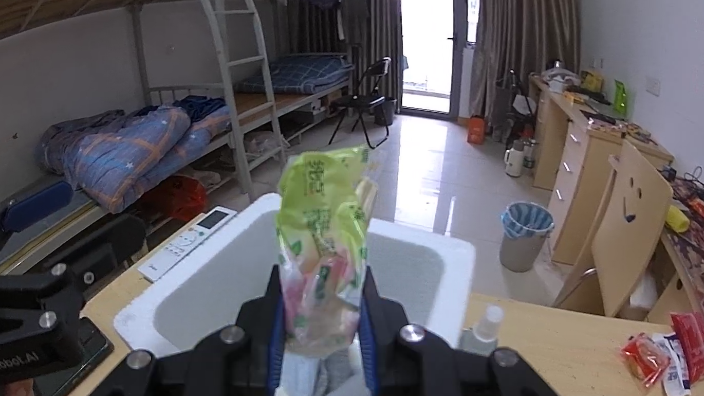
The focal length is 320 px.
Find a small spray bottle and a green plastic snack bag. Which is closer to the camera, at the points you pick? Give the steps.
Small spray bottle: at (478, 338), depth: about 19.4 cm
Green plastic snack bag: at (324, 187), depth: about 11.6 cm
Compare the depths: 11.6 < 19.4
Answer: green plastic snack bag
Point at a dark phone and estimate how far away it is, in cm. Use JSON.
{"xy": [93, 338], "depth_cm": 28.0}
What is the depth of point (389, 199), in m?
1.958
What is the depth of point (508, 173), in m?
2.173
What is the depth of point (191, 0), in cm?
230.1
